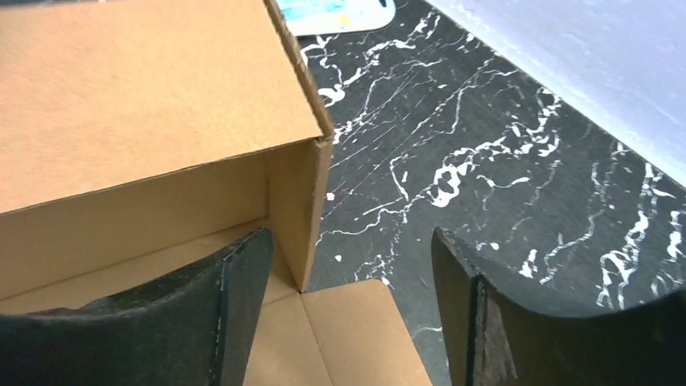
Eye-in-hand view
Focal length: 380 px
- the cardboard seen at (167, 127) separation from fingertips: 79 mm
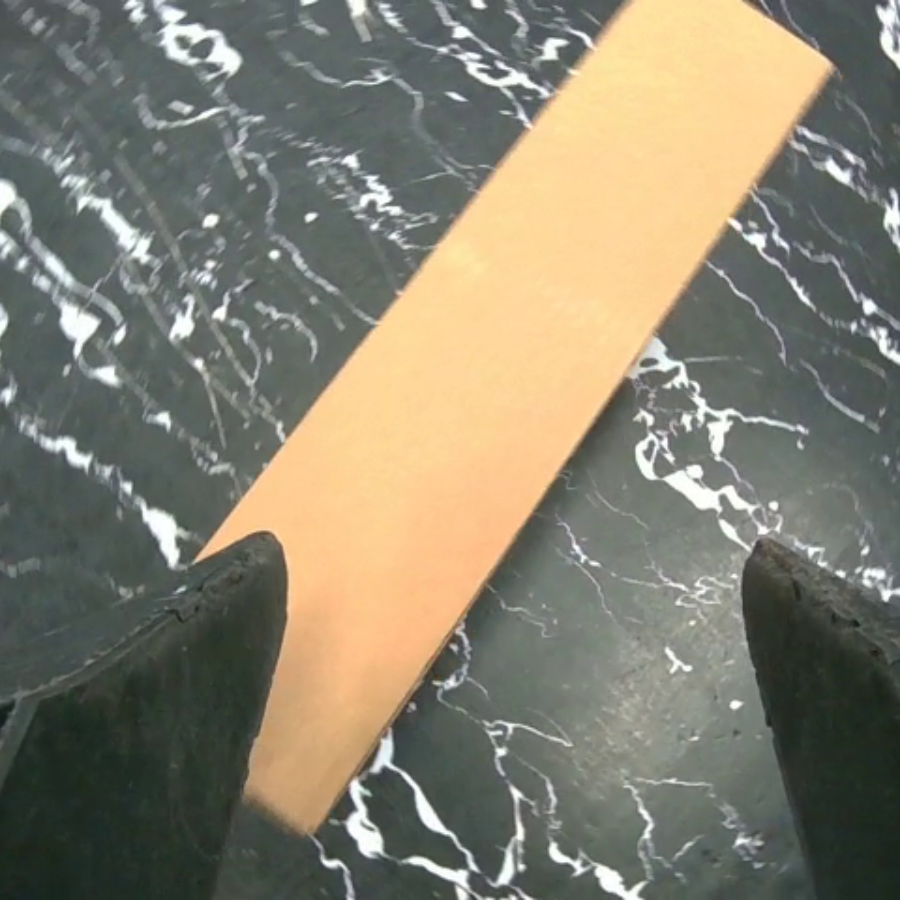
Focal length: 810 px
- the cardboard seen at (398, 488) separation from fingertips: 59 mm
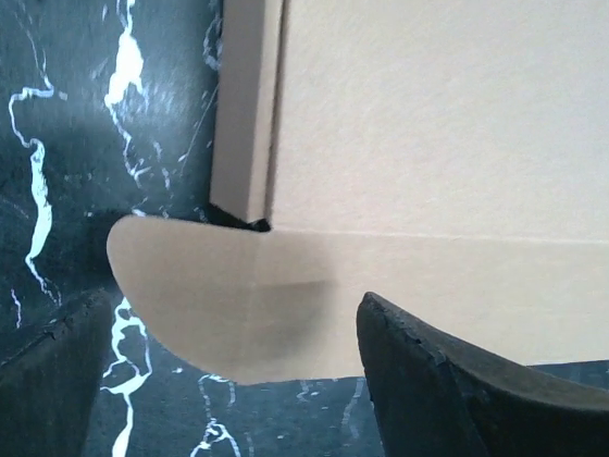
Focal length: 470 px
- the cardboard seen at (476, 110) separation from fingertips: 110 mm
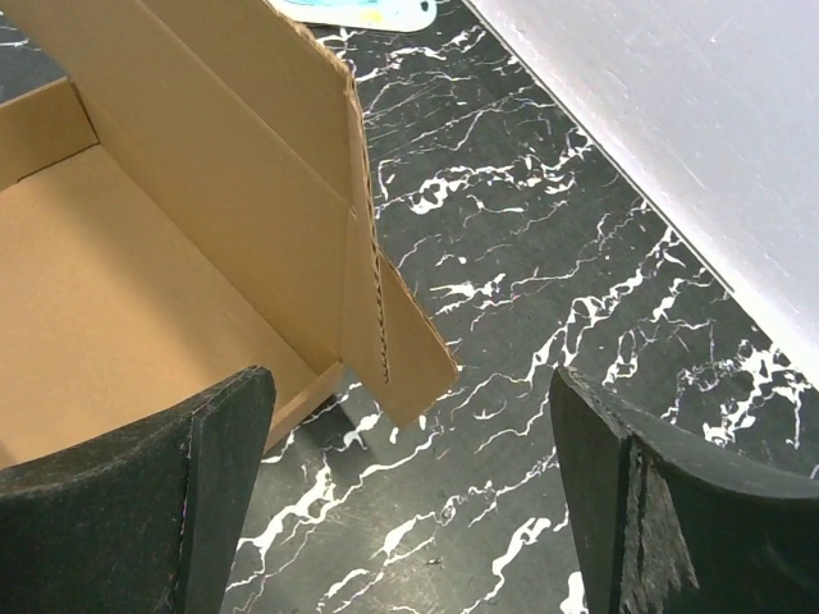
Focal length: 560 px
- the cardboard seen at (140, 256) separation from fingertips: 310 mm
